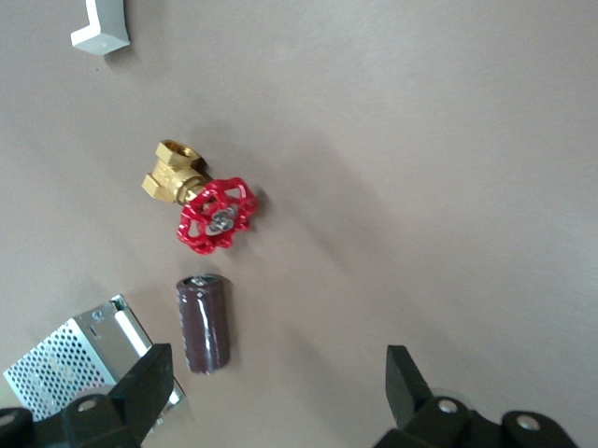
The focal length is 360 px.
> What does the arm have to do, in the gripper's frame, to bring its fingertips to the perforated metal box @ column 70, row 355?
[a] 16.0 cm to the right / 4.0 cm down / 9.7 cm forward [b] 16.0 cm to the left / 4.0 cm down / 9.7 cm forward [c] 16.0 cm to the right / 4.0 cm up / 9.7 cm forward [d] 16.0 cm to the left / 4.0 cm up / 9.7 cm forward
b
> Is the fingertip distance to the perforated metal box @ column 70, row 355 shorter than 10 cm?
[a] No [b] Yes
a
